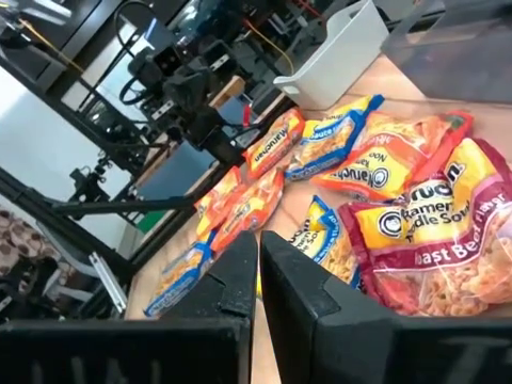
lateral gap from the gripper to the blue-and-yellow noodle packet near 331,133 (millimeters) ... right by 122
fingertip-to-grey bin near 492,57 lateral offset (millimeters) ... right by 201
measured depth of the grey bin near 492,57 (millimeters) ... 280
the blue-and-yellow noodle packet near 331,133 distance along gripper axis (millimeters) ... 364
